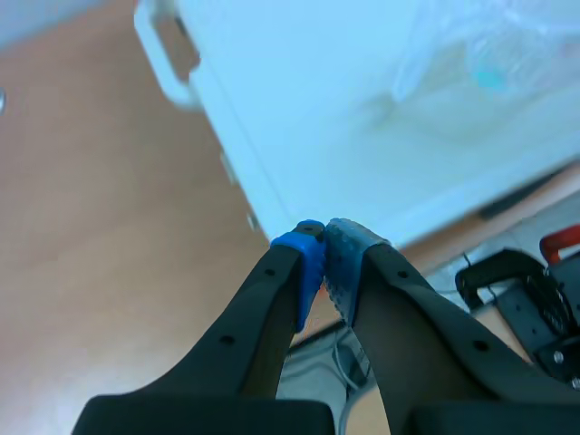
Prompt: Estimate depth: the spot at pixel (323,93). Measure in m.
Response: approximately 0.297 metres

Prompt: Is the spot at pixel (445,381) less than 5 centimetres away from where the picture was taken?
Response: no

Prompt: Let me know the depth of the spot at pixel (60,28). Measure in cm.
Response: approximately 64.0 centimetres

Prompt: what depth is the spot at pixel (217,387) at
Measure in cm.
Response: approximately 5.8 centimetres

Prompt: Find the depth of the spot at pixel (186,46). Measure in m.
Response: approximately 0.335 metres

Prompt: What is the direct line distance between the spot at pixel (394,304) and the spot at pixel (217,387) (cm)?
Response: approximately 4.7 centimetres

